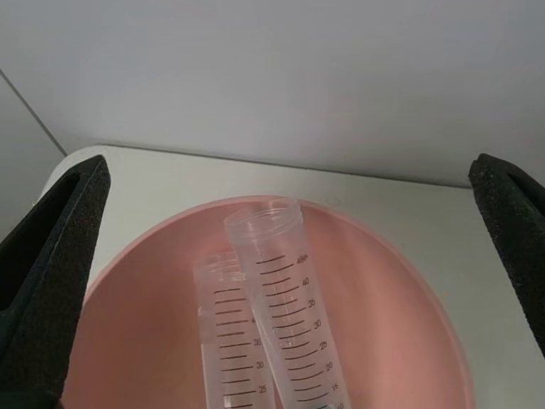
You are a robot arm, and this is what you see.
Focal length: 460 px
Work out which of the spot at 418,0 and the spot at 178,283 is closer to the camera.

the spot at 418,0

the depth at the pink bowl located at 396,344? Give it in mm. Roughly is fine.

191 millimeters

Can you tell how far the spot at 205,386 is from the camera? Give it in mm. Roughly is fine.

220 millimeters

